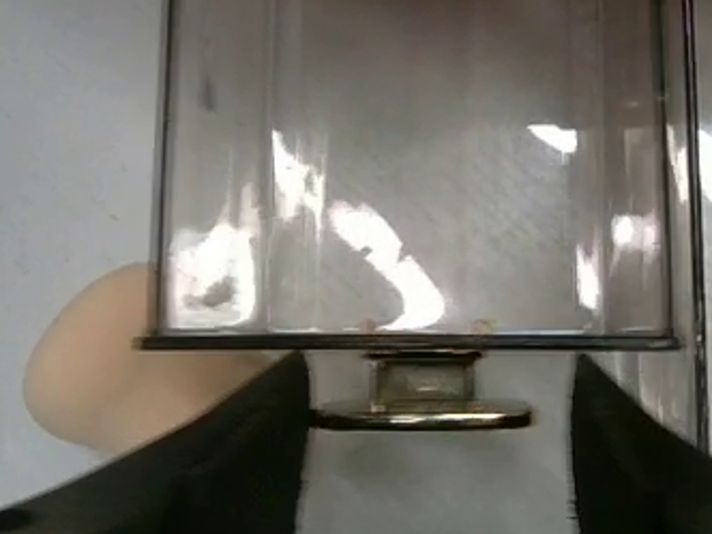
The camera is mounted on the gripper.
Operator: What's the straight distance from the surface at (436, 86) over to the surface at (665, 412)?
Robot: 0.091m
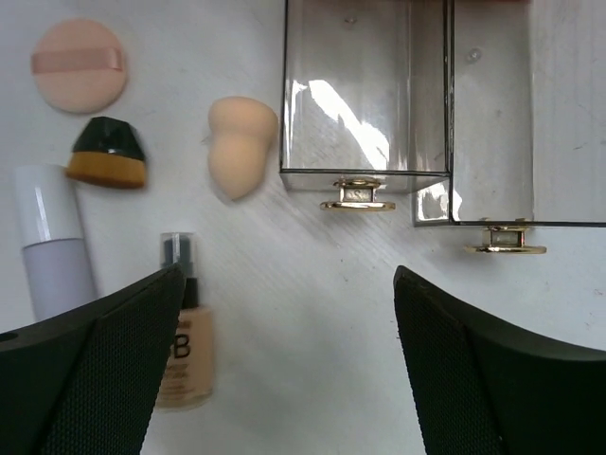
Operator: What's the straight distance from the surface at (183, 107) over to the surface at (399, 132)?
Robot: 0.139m
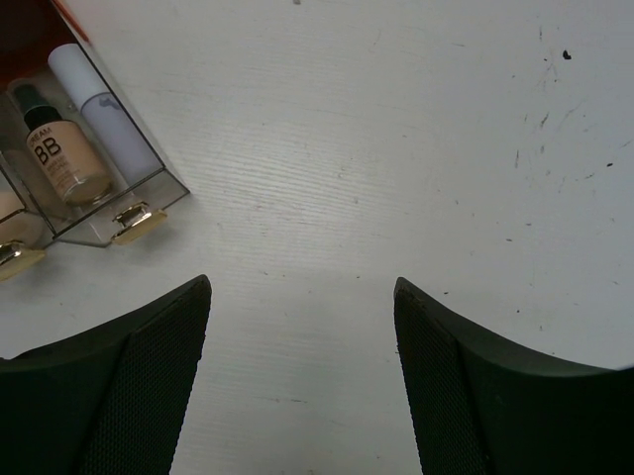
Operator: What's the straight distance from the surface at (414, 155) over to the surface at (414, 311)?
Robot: 0.225m
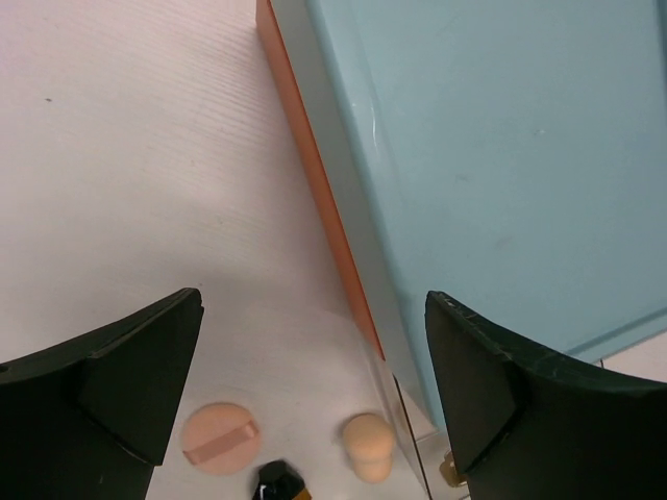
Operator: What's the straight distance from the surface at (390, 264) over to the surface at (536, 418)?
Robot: 0.101m
